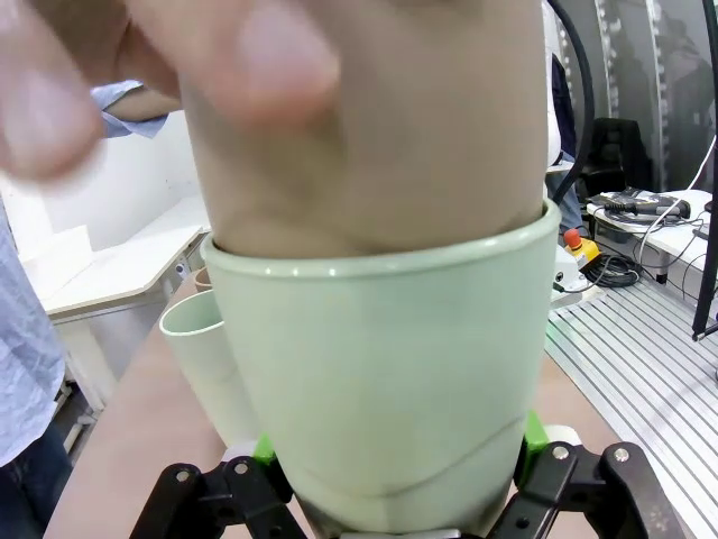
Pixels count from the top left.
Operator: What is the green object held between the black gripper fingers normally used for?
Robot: Holding drinks
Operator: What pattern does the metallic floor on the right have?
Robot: Stripes
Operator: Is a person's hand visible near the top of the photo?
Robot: Yes, at the upper left
Operator: From where the camera stands, is pixel (693,405) or pixel (557,339) closer?
Robot: pixel (693,405)
Operator: depth from camera for the mint cup at (381,371)
(Unit: centimeters)
Robot: around 6.8cm
